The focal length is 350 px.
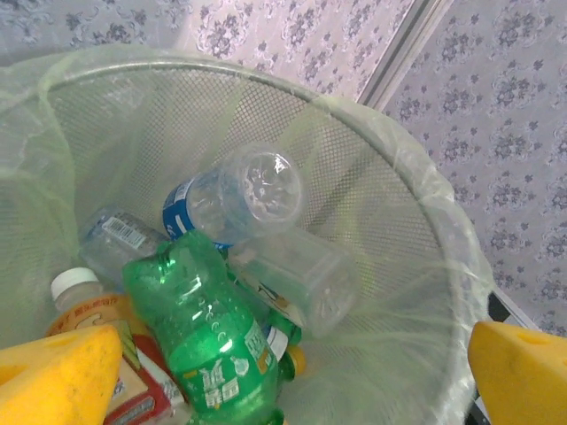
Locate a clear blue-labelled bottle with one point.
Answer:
(235, 195)

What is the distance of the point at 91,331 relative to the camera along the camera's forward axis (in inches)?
3.33

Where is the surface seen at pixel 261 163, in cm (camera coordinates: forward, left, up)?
(22.1, 1.7, 3.2)

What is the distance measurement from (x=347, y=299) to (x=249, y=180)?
0.114m

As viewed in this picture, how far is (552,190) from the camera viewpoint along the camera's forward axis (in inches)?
21.16

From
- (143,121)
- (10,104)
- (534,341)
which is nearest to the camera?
(534,341)

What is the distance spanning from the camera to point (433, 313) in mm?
188

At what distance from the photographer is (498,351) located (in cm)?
8.1

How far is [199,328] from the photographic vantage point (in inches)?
8.00

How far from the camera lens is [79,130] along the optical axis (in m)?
0.214

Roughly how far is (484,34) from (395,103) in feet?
0.612

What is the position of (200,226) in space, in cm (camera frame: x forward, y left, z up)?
(24.1, 6.0, -0.9)

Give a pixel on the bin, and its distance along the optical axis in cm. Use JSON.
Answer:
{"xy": [416, 186], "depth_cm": 22.5}

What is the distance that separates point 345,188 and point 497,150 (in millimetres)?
433

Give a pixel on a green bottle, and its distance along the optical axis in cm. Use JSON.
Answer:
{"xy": [199, 332], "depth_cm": 20.2}

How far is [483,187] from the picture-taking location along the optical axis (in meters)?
0.615

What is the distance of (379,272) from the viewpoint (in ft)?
0.811

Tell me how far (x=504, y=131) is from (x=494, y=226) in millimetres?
174

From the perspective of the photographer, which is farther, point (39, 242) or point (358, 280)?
point (358, 280)

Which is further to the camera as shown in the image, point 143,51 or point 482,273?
point 143,51
